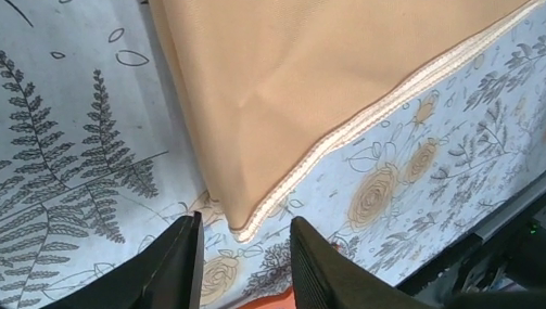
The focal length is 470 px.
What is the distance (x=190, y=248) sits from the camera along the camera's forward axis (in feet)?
0.404

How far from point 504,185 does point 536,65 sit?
121 mm

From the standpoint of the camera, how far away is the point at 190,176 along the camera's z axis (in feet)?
0.531

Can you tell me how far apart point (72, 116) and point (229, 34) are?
0.050 metres

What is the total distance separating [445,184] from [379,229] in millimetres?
68

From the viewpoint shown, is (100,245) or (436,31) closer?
(100,245)

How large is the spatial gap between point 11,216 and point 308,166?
10.8 centimetres

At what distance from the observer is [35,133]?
11.8cm

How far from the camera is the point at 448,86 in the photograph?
0.258 m

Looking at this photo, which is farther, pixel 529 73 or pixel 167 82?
pixel 529 73

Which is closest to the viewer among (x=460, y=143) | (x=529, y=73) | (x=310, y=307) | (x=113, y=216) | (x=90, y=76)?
(x=310, y=307)

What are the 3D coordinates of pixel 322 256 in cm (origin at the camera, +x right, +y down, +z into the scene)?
(1.1, 2.3, 10.5)

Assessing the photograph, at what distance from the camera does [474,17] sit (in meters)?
0.229

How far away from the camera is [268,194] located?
177 millimetres

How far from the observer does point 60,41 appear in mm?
113

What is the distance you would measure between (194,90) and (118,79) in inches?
0.85

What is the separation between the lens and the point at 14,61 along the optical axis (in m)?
0.108

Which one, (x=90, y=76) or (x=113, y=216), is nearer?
(x=90, y=76)

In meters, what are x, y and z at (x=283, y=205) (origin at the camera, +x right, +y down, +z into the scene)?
(0.004, 0.023, 0.206)

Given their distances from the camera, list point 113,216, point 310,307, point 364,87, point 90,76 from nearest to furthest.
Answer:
point 310,307 → point 90,76 → point 113,216 → point 364,87

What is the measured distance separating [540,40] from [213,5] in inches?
10.58

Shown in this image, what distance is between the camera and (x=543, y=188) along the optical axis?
0.502 meters

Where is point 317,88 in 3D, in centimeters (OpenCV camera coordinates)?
(1.6, -2.5, 17.6)
